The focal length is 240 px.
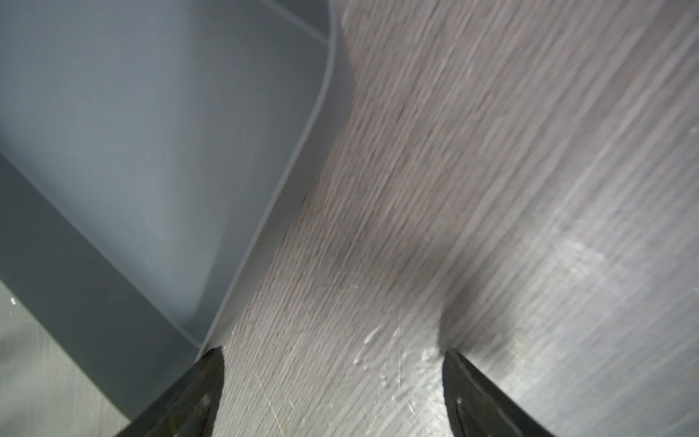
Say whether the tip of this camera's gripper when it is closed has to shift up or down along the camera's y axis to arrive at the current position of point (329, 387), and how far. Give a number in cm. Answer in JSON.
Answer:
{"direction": "down", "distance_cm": 2.9}

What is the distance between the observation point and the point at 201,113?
0.378 ft

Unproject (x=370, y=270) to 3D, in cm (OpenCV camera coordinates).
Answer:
(1.4, 2.0, 10.4)

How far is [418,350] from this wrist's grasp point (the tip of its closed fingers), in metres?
0.035

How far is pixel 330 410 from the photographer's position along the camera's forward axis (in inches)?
5.05

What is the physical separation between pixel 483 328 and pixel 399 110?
0.270ft

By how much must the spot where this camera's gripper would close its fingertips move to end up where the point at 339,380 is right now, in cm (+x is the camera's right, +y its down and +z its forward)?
(0.0, 2.4, 2.7)

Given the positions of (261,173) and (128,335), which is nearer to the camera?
(261,173)

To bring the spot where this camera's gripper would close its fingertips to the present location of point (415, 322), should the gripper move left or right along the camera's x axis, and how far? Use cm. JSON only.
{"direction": "right", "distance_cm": 3.2}

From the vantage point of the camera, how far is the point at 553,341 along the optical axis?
0.281 feet

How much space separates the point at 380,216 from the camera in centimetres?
9.8

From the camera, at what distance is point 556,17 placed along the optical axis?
2.70 inches

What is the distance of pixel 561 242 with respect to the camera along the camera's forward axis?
79mm

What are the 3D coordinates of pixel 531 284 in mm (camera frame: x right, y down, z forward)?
(67, 21, 84)

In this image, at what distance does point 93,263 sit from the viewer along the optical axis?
156mm

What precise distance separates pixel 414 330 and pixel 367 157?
70 millimetres

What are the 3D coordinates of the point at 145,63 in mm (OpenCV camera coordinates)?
(-93, -71, 119)

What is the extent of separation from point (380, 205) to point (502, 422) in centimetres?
6.8

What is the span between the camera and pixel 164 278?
0.149 m

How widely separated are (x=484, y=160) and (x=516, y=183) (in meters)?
0.012

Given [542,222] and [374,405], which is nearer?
[542,222]

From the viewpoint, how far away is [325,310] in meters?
0.116

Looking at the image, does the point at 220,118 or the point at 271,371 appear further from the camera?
the point at 271,371

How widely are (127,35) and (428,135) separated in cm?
14.9

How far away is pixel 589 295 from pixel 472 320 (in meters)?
0.036

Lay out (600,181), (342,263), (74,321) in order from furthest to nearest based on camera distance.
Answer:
(74,321) > (342,263) > (600,181)

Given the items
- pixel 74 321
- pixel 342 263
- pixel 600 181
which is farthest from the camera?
pixel 74 321
